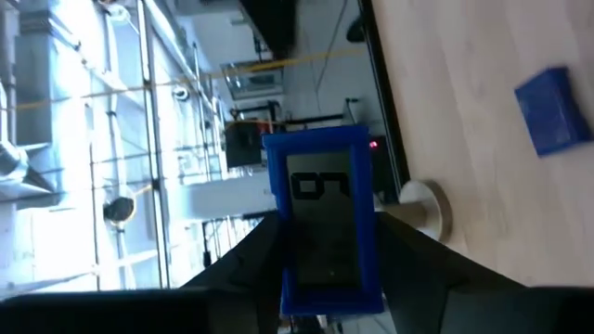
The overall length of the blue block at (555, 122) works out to 6 centimeters.
